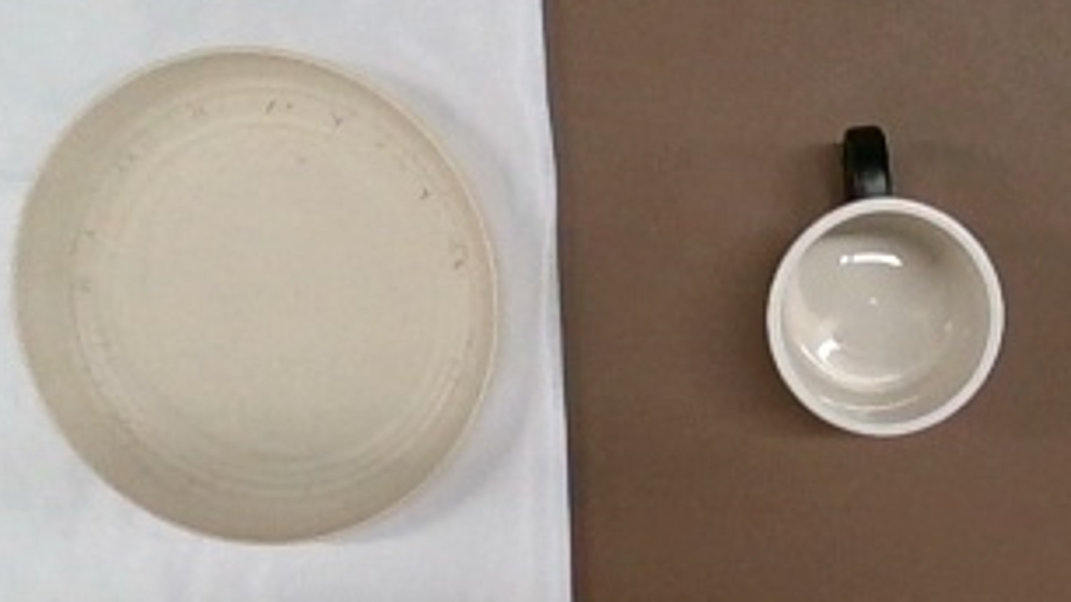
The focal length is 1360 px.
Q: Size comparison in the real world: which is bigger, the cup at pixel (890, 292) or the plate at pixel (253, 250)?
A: the plate
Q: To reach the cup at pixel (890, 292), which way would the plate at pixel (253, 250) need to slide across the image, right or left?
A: right
